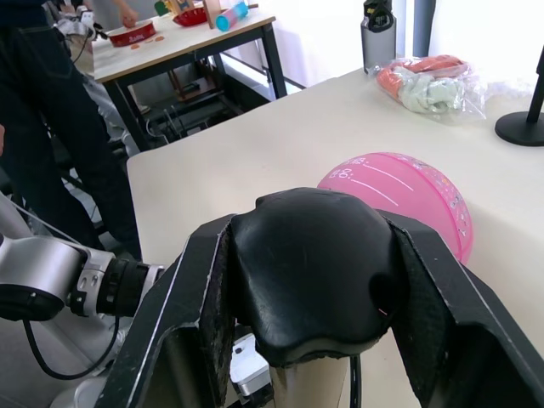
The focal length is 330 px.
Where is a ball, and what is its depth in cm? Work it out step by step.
Position in the image: (395, 183)
Edges: (346, 161), (471, 227)
Span in pixels = √((471 − 346)² + (227 − 161)²) = 141 px
Actual span ≈ 13.9 cm
Distance from the camera = focal length × actual span / span in pixels = 330 × 13.9 / 141 = 32.5 cm
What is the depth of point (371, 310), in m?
0.07
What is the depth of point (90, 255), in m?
0.34
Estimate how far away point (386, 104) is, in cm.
74.0
